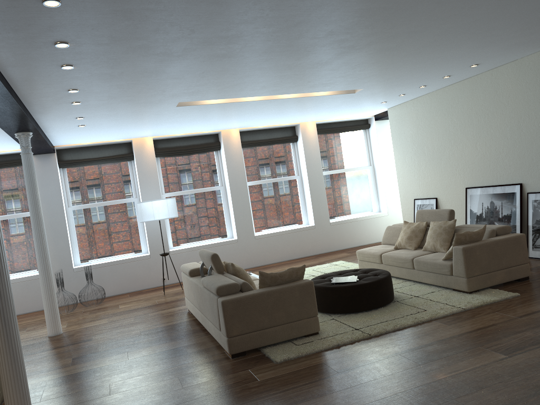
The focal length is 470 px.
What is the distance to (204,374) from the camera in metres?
4.28

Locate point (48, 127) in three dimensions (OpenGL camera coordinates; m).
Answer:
(-3.31, 1.11, -6.98)

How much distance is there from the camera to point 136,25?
143 inches

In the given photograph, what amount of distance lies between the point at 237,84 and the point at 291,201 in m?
5.11

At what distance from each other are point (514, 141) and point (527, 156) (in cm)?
31

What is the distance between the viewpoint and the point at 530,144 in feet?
23.0

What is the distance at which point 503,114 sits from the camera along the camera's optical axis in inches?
291

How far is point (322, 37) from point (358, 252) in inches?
165

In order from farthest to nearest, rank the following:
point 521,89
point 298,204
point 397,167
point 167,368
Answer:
point 298,204, point 397,167, point 521,89, point 167,368

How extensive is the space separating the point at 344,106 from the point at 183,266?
4.50 m

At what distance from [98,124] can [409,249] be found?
5161mm

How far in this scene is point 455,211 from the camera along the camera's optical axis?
8703mm

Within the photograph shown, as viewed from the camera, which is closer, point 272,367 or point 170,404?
point 170,404

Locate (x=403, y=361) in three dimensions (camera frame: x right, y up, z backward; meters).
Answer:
(1.12, -1.33, -3.92)

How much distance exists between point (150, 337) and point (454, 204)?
19.5 ft

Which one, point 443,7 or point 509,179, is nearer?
point 443,7

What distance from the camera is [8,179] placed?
8.92 m

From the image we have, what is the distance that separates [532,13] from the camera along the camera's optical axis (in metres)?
4.82

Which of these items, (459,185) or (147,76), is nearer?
(147,76)

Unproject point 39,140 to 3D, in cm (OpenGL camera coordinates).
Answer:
(-360, 98, -730)

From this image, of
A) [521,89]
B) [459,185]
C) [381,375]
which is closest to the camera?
[381,375]

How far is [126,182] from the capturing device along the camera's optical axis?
9652 millimetres

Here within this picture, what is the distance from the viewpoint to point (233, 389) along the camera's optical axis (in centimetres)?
384
